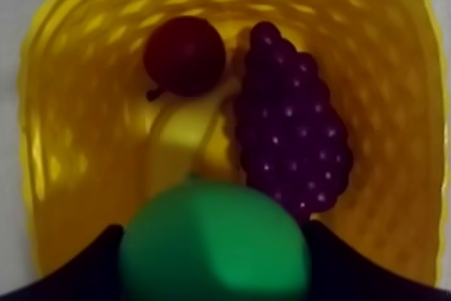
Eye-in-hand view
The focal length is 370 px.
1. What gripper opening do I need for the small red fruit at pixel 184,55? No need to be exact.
5 centimetres
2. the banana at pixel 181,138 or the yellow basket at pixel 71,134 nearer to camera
the yellow basket
